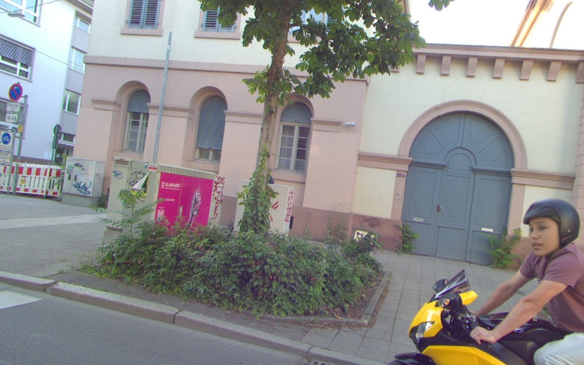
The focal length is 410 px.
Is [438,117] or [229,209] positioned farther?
[229,209]

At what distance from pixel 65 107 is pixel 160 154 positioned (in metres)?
17.8

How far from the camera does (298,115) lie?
1205 centimetres

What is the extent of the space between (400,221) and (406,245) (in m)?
0.62

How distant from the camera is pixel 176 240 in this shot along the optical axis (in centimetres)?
591

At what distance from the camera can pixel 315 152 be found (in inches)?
448

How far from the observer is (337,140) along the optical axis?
11142mm

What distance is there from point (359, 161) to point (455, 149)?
2.62 metres

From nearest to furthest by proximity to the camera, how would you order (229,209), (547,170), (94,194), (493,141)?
(547,170), (493,141), (229,209), (94,194)

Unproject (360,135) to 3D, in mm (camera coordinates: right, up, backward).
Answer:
(1928, 1267, -11225)

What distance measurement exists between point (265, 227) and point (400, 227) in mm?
6277

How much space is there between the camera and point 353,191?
1112 centimetres

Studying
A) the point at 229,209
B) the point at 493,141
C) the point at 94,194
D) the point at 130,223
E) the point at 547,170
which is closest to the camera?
the point at 130,223

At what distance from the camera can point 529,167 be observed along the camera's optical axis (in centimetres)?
991

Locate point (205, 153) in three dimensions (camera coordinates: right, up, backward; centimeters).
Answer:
(-269, 87, -1323)

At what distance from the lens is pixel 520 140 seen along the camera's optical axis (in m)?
10.0

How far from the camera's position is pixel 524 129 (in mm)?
10001

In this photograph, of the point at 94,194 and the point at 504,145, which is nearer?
the point at 504,145

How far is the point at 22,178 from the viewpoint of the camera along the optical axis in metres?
15.0

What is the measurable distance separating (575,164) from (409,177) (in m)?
4.13

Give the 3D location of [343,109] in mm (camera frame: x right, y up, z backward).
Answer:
(1427, 1932, -11138)

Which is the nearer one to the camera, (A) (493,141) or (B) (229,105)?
(A) (493,141)

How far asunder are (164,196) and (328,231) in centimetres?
534
